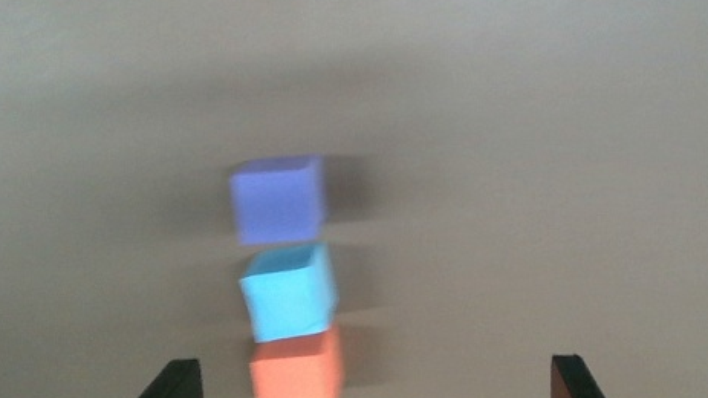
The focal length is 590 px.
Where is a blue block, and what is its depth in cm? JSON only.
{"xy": [288, 282], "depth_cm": 50.0}
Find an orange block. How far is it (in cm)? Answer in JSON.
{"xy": [295, 371], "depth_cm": 51.8}
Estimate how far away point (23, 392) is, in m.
0.591
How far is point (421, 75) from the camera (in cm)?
51.8
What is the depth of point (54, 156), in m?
0.538
